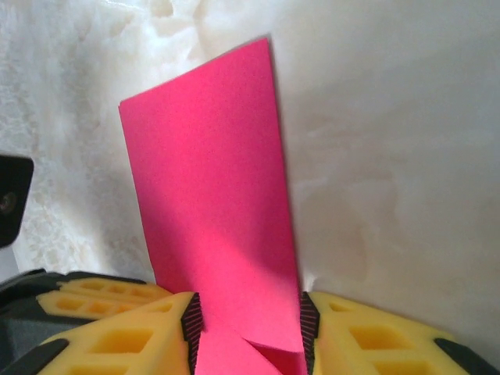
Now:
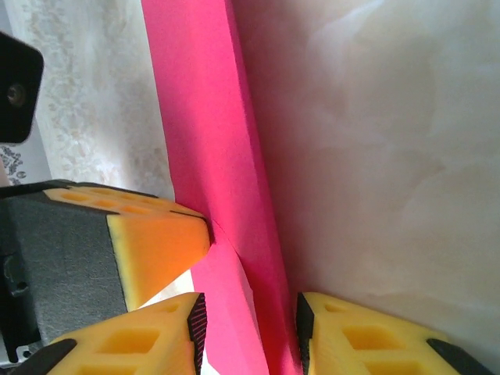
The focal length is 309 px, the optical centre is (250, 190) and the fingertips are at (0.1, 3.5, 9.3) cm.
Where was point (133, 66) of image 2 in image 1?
[107, 160]
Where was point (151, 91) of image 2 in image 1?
[128, 185]
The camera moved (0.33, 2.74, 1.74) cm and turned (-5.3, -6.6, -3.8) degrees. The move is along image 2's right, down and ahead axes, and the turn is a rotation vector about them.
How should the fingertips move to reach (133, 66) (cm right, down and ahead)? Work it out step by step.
In image 1: (107, 160)
Lens distortion: small
Corrected for the turn = (107, 160) rotated by (5.3, 6.6, 3.8) degrees = (150, 125)
Shift in y = 125 - 66 = 59 px
Pixels from centre = 125 - 190 = -65 px
Depth = (focal length · move down - pixels from centre · move ahead) / shift = (309 · 2.74 - (-65) · 1.74) / 59 = (846.66 - (-113.1)) / 59 = 959.76 / 59 = 16.3 cm
Right of the camera = (x - centre x) · depth / focal length = (133 - 250) · 16.3 / 309 = -6.2 cm
Down from the camera = (y - centre y) · depth / focal length = (66 - 190) · 16.3 / 309 = -6.5 cm
From the fingertips = (right, down, depth) - fingertips = (-6.2, -6.5, 16.3) - (0.1, 3.5, 9.3) = (-6.3, -10.0, 7.0) cm
Between the fingers? no
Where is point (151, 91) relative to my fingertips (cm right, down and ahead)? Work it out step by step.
In image 1: (128, 185)
Lens distortion: small
Corrected for the turn = (128, 185) rotated by (5.3, 6.6, 3.8) degrees = (168, 150)
Shift in y = 150 - 91 = 59 px
Pixels from centre = 150 - 190 = -40 px
Depth = (focal length · move down - pixels from centre · move ahead) / shift = (309 · 2.74 - (-40) · 1.74) / 59 = (846.66 - (-69.6)) / 59 = 916.26 / 59 = 15.5 cm
Right of the camera = (x - centre x) · depth / focal length = (151 - 250) · 15.5 / 309 = -5.0 cm
Down from the camera = (y - centre y) · depth / focal length = (91 - 190) · 15.5 / 309 = -5.0 cm
From the fingertips = (right, down, depth) - fingertips = (-5.0, -5.0, 15.5) - (0.1, 3.5, 9.3) = (-5.1, -8.5, 6.2) cm
Between the fingers? no
